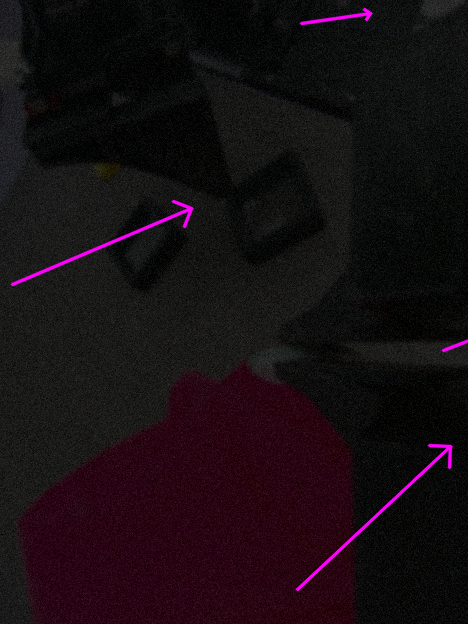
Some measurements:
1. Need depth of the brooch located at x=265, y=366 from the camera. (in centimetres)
14.7 centimeters
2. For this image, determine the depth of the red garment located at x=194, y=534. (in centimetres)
21.4 centimeters
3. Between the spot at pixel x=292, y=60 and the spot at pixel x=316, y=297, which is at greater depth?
the spot at pixel x=292, y=60
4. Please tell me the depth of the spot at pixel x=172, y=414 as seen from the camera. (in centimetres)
31.6 centimeters
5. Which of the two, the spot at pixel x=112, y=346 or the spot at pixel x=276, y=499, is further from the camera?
the spot at pixel x=112, y=346
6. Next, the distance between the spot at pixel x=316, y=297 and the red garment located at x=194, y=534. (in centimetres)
18.6 centimeters
